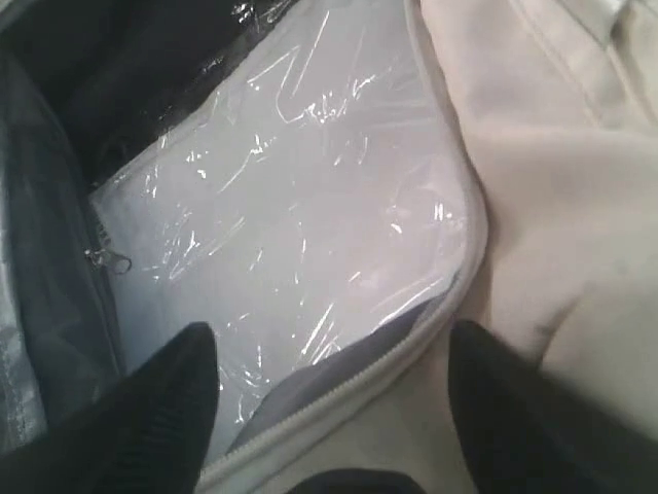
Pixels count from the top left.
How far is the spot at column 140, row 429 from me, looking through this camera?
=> The depth is 7.5 centimeters.
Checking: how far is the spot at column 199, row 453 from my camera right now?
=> Estimated at 10.6 centimeters.
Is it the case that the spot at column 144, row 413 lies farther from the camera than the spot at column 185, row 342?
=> no
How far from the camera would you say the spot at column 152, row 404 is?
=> The spot at column 152, row 404 sits about 8.1 centimeters away.
